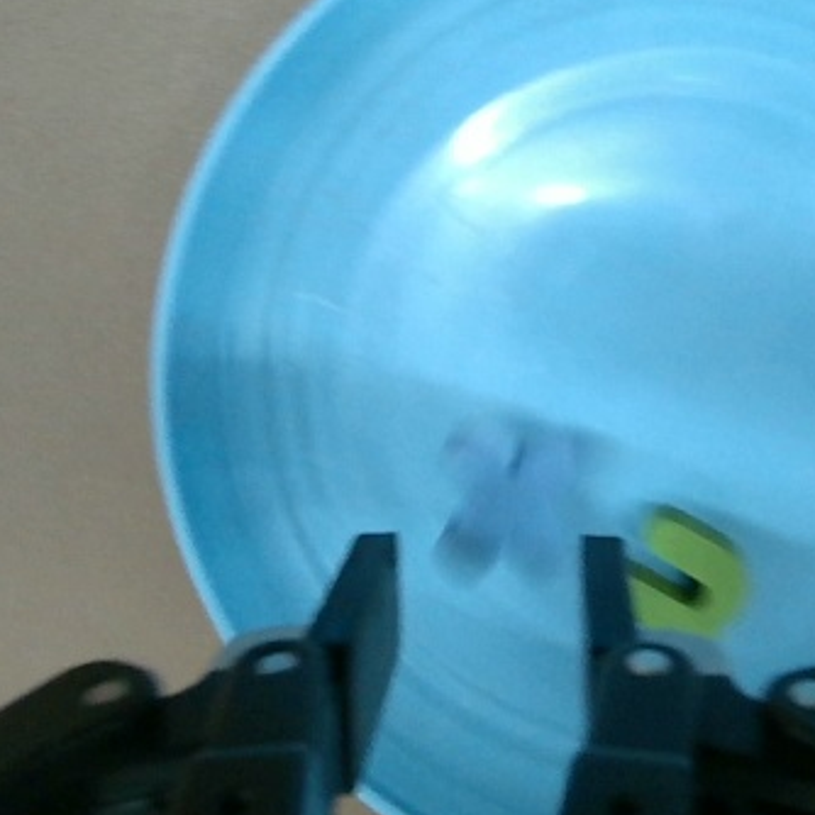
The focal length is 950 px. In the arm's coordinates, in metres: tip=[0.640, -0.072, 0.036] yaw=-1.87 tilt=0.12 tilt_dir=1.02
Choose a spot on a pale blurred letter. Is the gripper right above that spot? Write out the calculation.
Pale blurred letter: pixel (508, 496)
Spot straight below the gripper: (518, 546)
Gap right in the image ≈ -0.001 m
Gap up in the image ≈ 0.011 m
Image right, in the arm's axes = (cos(yaw), sin(yaw)) = (cos(-1.87), sin(-1.87)) = (-0.295, -0.956)
Image up, in the arm's axes = (-sin(yaw), cos(yaw)) = (0.956, -0.295)
Move = gap right · image right + gap up · image up = -0.001 · (-0.295, -0.956) + 0.011 · (0.956, -0.295) = (0.011, -0.002) m
Target = tip + move = (0.640, -0.072) + (0.011, -0.002) = (0.651, -0.074) m
Length of the move = √(0.011² + (-0.002)²) = 0.011 m
Lined up (within 0.02 m)? 0.011 < 0.02, so yes
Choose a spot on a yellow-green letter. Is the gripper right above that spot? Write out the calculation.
Yellow-green letter: pixel (684, 567)
Spot straight below the gripper: (518, 546)
Gap right in the image ≈ 0.035 m
Gap up in the image ≈ -0.002 m
Image right, in the arm's axes = (cos(yaw), sin(yaw)) = (cos(-1.87), sin(-1.87)) = (-0.295, -0.956)
Image up, in the arm's axes = (-sin(yaw), cos(yaw)) = (0.956, -0.295)
Move = gap right · image right + gap up · image up = 0.035 · (-0.295, -0.956) + (-0.002) · (0.956, -0.295) = (-0.012, -0.033) m
Target = tip + move = (0.640, -0.072) + (-0.012, -0.033) = (0.628, -0.105) m
Length of the move = √((-0.012)² + (-0.033)²) = 0.035 m
Lined up (within 0.02 m)? 0.035 ≥ 0.02, so no
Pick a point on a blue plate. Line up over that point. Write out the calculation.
Blue plate: pixel (733, 111)
Spot straight below the gripper: (518, 546)
Gap right in the image ≈ 0.046 m
Gap up in the image ≈ 0.091 m
Image right, in the arm's axes = (cos(yaw), sin(yaw)) = (cos(-1.87), sin(-1.87)) = (-0.295, -0.956)
Image up, in the arm's axes = (-sin(yaw), cos(yaw)) = (0.956, -0.295)
Move = gap right · image right + gap up · image up = 0.046 · (-0.295, -0.956) + 0.091 · (0.956, -0.295) = (0.073, -0.071) m
Target = tip + move = (0.640, -0.072) + (0.073, -0.071) = (0.713, -0.143) m
Length of the move = √(0.073² + (-0.071)²) = 0.102 m
Lined up already (within 0.02 m)? 0.102 ≥ 0.02, so no
